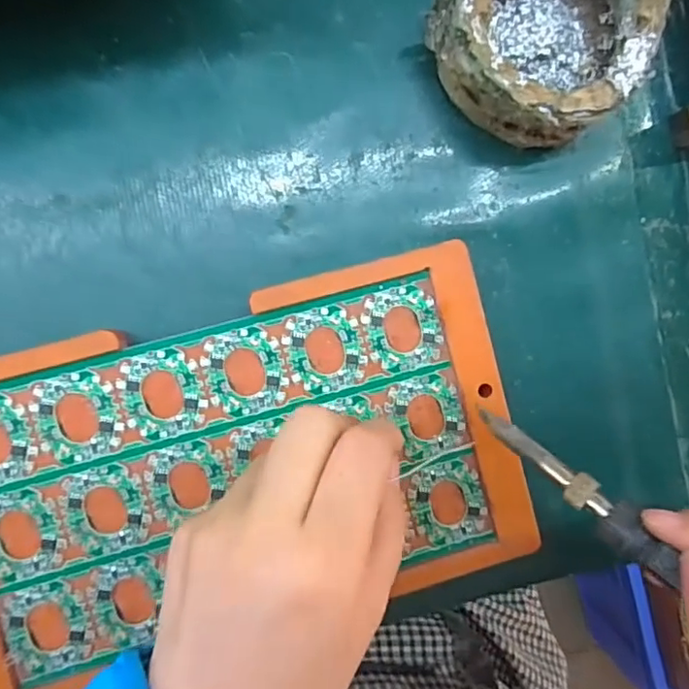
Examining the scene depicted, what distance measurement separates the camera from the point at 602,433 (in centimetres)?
26.7

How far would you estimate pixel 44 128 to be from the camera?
248mm

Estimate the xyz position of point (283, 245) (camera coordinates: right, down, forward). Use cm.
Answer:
(-2.6, -4.3, 25.5)

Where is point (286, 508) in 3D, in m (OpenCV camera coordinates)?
(-0.016, 0.048, 0.172)

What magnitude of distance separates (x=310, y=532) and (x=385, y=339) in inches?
4.06

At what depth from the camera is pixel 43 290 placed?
25.1 cm

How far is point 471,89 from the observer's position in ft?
0.770

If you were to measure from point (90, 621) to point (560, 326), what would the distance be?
0.238 m

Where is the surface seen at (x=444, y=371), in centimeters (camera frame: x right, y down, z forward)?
(4.4, 1.2, 25.0)

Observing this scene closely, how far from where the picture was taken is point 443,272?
24.5 centimetres

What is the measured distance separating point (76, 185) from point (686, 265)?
0.898ft

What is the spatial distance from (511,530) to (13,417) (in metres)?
0.211

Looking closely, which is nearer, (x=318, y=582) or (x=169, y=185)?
(x=318, y=582)

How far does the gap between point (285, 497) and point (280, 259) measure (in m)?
0.116

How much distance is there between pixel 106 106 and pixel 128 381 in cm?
11.5

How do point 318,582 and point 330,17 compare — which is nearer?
point 318,582

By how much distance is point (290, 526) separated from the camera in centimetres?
16.8

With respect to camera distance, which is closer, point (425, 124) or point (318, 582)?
point (318, 582)

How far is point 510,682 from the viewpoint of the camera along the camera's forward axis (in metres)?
0.355

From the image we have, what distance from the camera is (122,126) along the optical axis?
0.821 ft

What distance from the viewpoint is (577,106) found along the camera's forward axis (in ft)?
0.731
